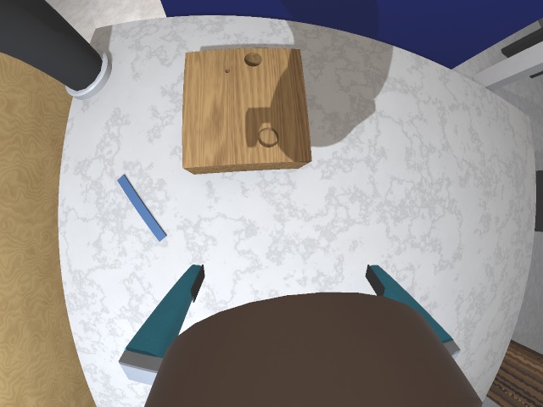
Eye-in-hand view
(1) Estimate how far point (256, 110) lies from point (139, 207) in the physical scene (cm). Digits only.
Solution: 21
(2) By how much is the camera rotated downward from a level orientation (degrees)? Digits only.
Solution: 83
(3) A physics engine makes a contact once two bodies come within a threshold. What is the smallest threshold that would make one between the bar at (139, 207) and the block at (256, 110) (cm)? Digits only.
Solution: 8
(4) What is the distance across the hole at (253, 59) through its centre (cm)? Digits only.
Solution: 2
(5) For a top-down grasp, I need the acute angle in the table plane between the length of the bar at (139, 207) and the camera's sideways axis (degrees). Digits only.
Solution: 52
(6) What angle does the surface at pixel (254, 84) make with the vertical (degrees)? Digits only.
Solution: 90
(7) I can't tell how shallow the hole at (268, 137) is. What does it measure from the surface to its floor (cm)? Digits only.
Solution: 1
